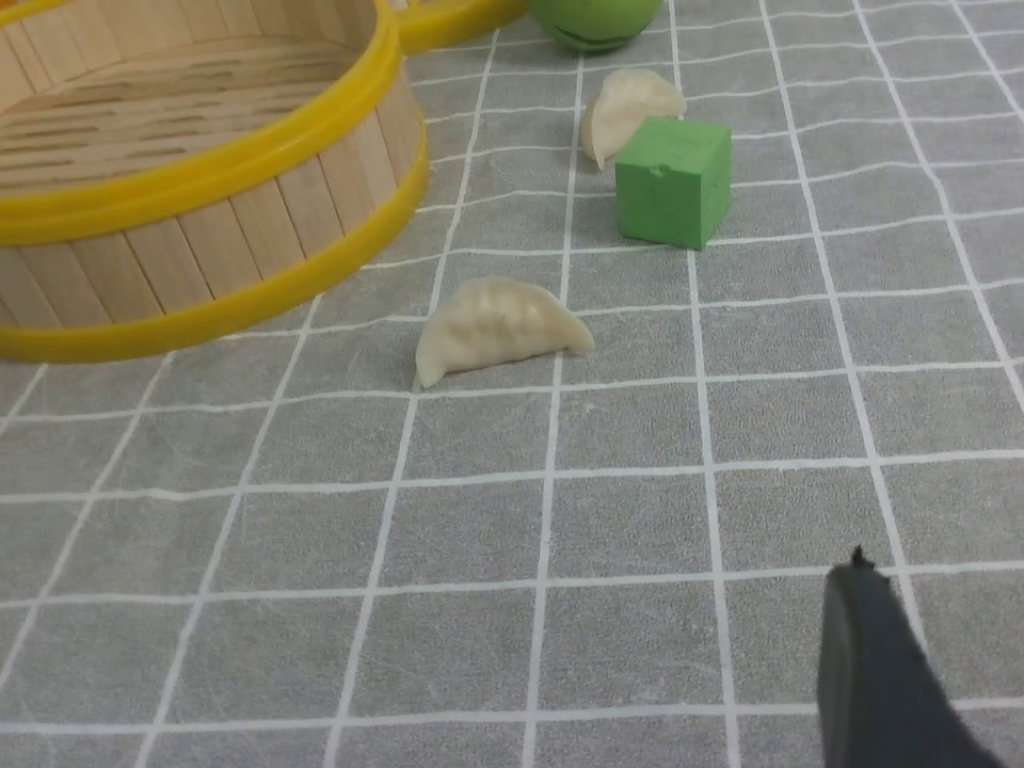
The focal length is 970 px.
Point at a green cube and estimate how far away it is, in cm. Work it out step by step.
Location: (675, 156)
Edge pixels: (667, 243), (678, 120)
Apparent size = sqrt((678 - 667)^2 + (243 - 120)^2) = 123 px
True size: about 4.7 cm
Depth = focal length * true size / apparent size = 970 * 4.7 / 123 = 37.1 cm
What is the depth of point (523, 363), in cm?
33.4
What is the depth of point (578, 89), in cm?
47.8
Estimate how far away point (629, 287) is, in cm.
35.9
